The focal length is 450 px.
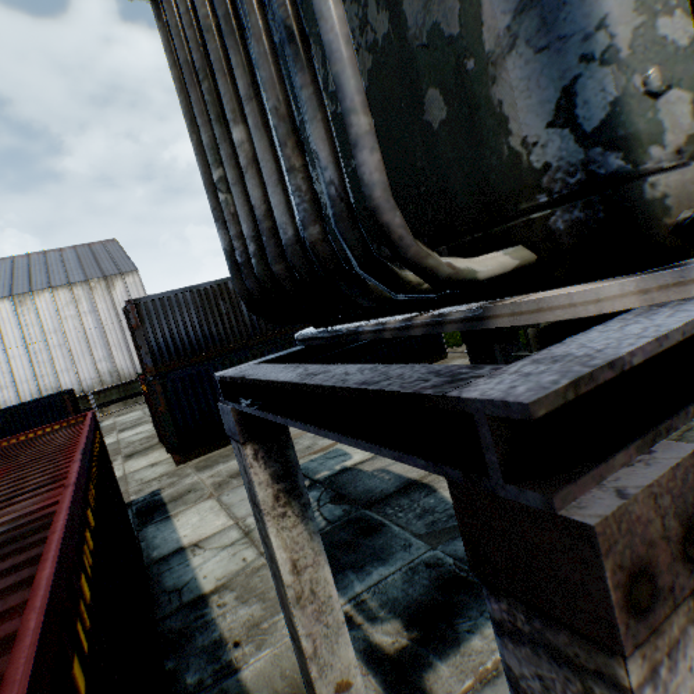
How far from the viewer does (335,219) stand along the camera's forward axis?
1425mm

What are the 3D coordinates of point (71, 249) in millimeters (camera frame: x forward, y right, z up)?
(45007, -29507, 10397)

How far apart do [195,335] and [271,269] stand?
16.2 metres

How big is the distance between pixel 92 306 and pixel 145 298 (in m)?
25.0

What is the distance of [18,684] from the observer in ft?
4.43

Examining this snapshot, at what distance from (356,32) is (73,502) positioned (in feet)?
11.5

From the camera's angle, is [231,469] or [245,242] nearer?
[245,242]

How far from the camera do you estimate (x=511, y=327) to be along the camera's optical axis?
60.2 inches

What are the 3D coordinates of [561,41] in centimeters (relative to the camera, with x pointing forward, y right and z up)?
(132, 61, 88)

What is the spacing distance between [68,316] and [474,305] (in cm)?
4179

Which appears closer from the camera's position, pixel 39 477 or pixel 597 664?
pixel 597 664

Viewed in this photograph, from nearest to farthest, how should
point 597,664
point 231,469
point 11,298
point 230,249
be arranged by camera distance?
point 597,664
point 230,249
point 231,469
point 11,298

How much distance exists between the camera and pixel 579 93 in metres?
1.33

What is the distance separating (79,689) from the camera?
6.44 ft

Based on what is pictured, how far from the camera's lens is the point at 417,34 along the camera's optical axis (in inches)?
64.5

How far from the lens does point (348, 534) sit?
767cm

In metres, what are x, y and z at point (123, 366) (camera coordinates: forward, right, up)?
(36.66, -19.28, -1.65)

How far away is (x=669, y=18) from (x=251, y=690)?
20.6 feet

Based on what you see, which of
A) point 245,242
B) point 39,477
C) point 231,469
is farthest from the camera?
point 231,469

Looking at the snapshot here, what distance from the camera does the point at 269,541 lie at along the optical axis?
108 inches

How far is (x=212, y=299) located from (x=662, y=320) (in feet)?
58.6

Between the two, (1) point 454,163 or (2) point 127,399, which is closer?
(1) point 454,163

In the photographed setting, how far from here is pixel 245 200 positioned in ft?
6.82
